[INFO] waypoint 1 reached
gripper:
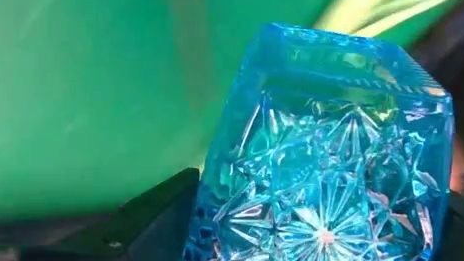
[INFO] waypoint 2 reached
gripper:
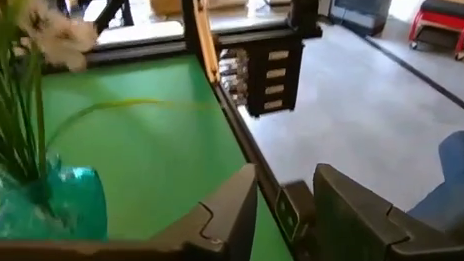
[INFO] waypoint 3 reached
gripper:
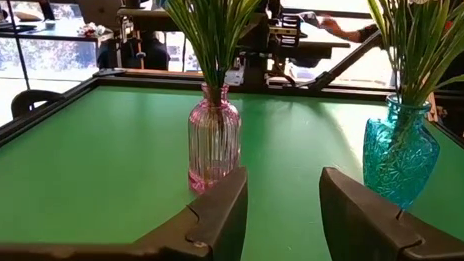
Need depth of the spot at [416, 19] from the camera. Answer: 276 mm.
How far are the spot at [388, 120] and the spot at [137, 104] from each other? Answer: 474 mm.
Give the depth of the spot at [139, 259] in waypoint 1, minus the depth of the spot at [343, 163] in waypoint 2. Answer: -1521 mm.
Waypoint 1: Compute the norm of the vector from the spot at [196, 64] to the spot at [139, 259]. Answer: 125 mm.
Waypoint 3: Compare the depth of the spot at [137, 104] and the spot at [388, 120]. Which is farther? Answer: The spot at [137, 104].
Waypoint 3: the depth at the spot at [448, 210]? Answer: 370 mm.
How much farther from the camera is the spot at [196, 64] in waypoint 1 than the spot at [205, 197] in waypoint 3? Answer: 95 mm.
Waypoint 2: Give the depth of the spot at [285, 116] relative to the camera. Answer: 1889 mm.
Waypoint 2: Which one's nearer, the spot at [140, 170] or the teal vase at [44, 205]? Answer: The teal vase at [44, 205].
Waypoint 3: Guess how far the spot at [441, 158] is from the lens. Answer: 490 mm.
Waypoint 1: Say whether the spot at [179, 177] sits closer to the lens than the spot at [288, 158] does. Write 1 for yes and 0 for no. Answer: 0
